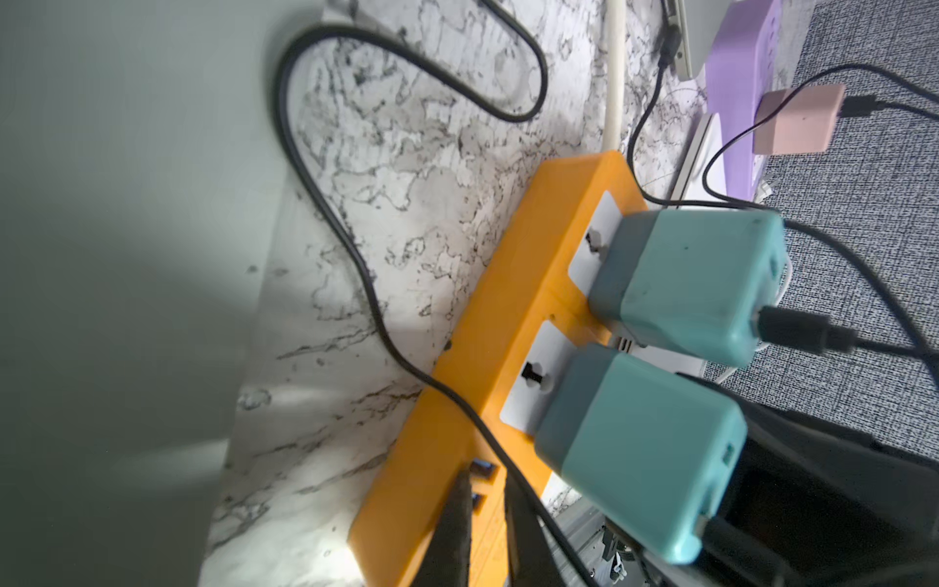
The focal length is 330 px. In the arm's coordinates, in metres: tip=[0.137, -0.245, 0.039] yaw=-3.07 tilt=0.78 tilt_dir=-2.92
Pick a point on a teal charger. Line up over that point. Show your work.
Teal charger: pixel (689, 274)
Where the gripper would land: (478, 484)
Error right in the picture ≈ 0.066 m
Error up in the picture ≈ 0.051 m
Picture right, in the arm's axes = (cos(yaw), sin(yaw)) = (cos(-3.07), sin(-3.07)) = (-0.997, -0.072)
Picture up, in the arm's axes = (-sin(yaw), cos(yaw)) = (0.072, -0.997)
Move = error right * picture right + error up * picture up = 0.066 * (-0.997, -0.072) + 0.051 * (0.072, -0.997) = (-0.062, -0.056) m
New position = tip + move = (0.137, -0.245) + (-0.062, -0.056) = (0.075, -0.301) m
Length of the move = sqrt((-0.062)^2 + (-0.056)^2) = 0.084 m
Lined up already (within 0.02 m)? 0.084 >= 0.02, so no
